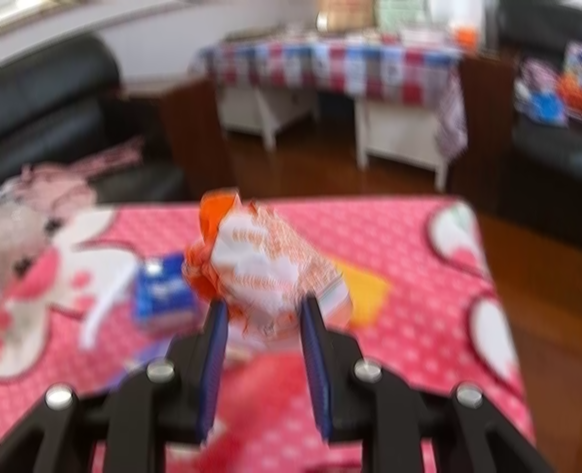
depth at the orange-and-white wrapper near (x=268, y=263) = 11.5 centimetres
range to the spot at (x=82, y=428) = 5.9 centimetres
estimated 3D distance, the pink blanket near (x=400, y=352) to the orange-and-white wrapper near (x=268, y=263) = 17.3 centimetres
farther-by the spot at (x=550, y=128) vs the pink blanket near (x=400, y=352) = 54.5 centimetres
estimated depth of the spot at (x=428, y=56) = 93.9 centimetres
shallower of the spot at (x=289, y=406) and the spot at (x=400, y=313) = the spot at (x=289, y=406)
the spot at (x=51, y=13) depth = 88.0 centimetres
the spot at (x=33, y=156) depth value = 88.4 centimetres
